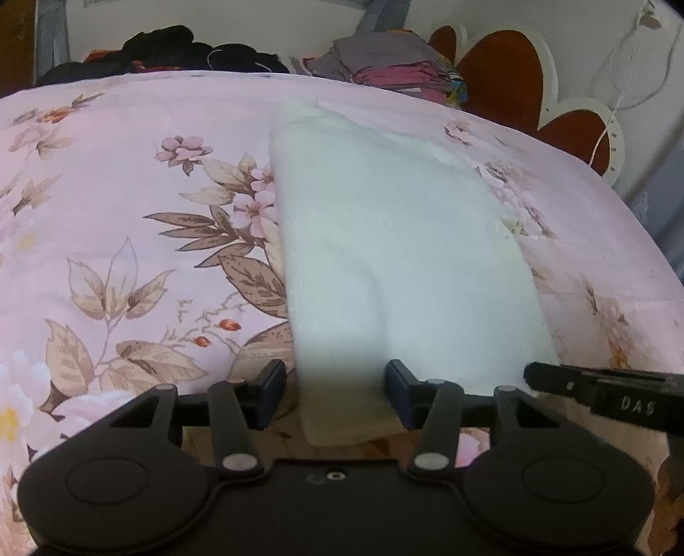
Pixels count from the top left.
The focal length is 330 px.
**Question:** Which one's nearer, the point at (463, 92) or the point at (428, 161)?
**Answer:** point at (428, 161)

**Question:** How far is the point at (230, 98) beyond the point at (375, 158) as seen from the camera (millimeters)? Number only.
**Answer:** 89

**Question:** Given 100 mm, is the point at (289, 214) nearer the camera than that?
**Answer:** no

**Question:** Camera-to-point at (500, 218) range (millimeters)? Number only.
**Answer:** 238

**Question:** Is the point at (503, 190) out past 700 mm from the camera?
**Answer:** no

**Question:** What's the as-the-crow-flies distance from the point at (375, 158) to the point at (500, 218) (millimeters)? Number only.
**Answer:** 111

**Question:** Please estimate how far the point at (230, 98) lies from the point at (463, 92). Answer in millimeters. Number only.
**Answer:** 1336

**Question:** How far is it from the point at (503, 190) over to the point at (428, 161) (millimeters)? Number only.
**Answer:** 176

